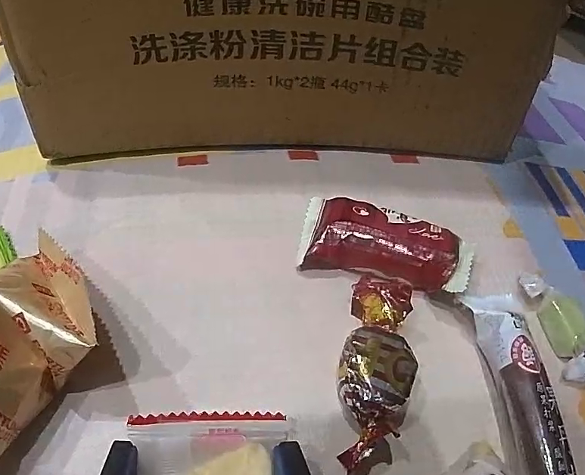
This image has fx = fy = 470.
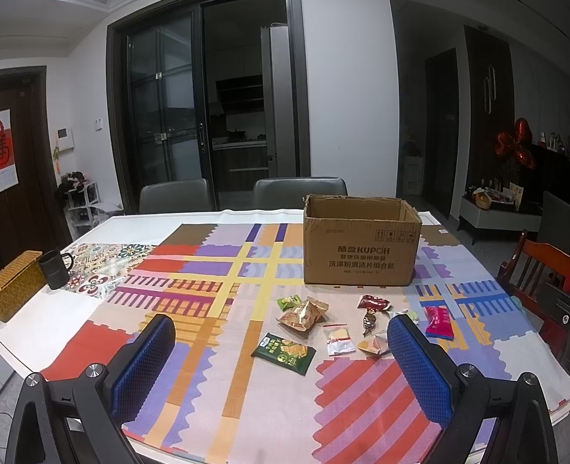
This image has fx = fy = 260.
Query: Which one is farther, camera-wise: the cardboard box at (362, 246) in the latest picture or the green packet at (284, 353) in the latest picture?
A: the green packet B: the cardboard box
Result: B
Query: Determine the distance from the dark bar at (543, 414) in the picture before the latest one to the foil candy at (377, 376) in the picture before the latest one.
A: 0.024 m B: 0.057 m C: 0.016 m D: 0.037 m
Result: B
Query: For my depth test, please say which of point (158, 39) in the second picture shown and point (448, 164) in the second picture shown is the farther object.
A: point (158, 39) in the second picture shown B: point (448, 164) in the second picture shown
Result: B
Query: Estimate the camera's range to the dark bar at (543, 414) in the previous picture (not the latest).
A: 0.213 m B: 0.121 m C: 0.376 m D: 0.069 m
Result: B
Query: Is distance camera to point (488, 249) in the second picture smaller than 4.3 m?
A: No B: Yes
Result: B
